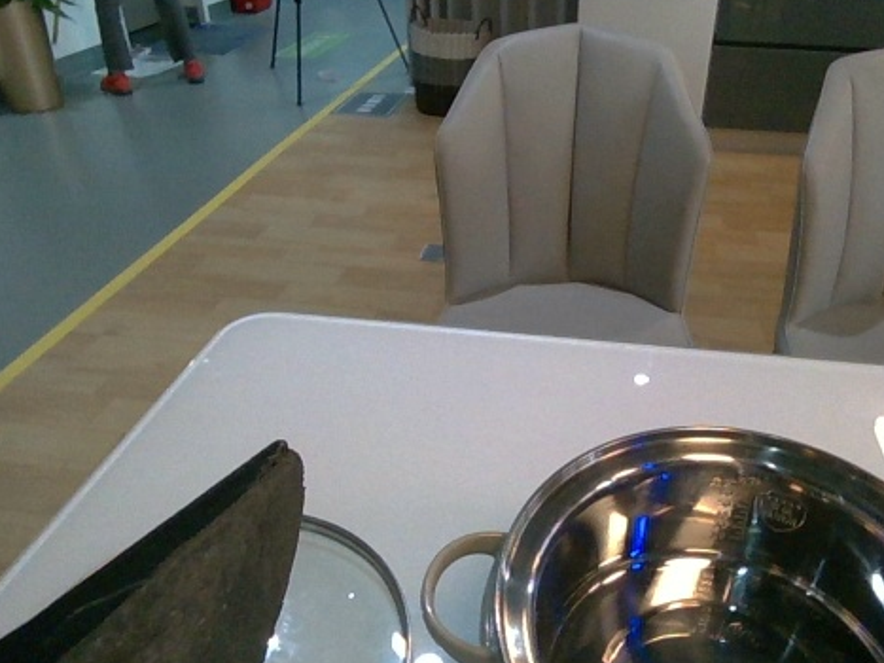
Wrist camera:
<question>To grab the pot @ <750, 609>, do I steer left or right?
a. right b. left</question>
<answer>a</answer>
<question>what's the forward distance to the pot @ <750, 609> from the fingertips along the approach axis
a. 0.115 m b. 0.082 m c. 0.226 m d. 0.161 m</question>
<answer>c</answer>
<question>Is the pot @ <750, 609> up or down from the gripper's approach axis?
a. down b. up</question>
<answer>a</answer>
